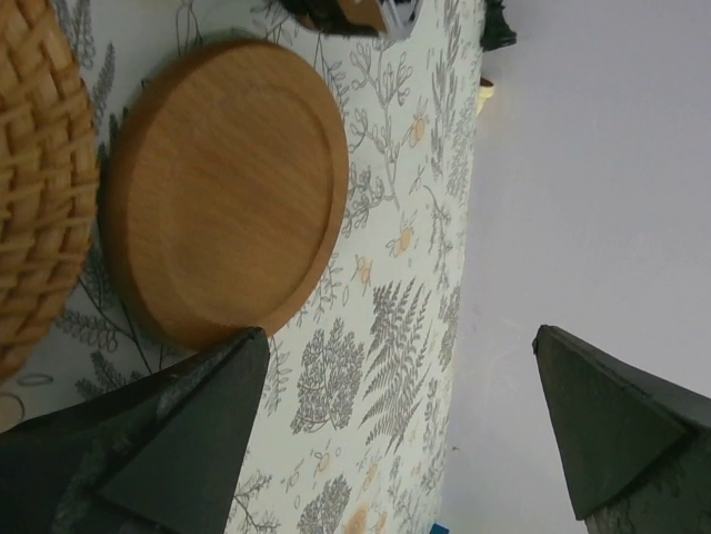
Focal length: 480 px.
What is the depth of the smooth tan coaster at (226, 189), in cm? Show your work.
Actual span ≈ 8.3 cm
Opposite edges: (170, 343), (278, 46)
Apparent span = √((278 − 170)² + (343 − 46)²) = 316 px
Depth = focal length × actual span ÷ apparent span = 480 × 8.3 ÷ 316 = 12.6 cm
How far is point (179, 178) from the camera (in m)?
0.113
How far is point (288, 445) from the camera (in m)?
0.202
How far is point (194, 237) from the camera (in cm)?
12.2
